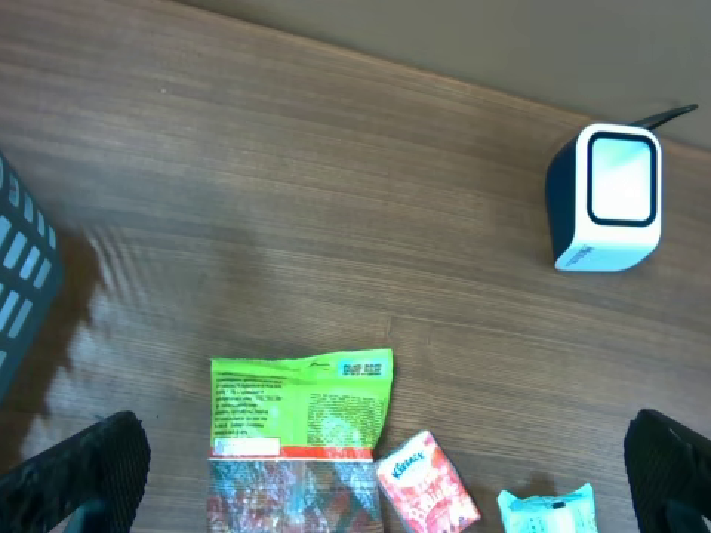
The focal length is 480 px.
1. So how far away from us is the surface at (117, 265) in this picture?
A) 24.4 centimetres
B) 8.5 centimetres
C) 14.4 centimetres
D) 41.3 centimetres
D
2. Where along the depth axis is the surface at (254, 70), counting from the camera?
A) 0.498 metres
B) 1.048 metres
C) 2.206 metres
A
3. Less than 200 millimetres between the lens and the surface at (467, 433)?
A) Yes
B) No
B
